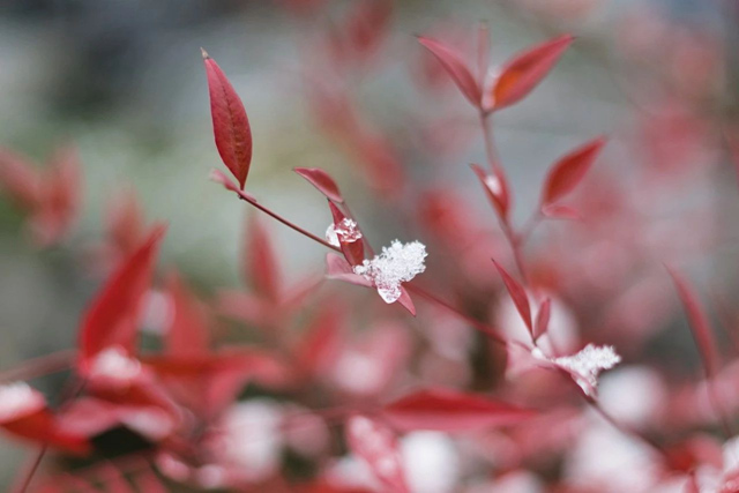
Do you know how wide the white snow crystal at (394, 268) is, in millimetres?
8 millimetres
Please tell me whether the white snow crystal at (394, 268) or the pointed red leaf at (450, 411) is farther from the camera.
The pointed red leaf
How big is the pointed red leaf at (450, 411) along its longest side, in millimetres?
39 millimetres
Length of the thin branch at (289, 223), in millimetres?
24 millimetres
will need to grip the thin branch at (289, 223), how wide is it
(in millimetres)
1 millimetre
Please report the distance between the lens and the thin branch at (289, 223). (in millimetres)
198 millimetres
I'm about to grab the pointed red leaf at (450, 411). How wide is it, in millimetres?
10 millimetres
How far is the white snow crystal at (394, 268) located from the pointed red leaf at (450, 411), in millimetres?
67 millimetres
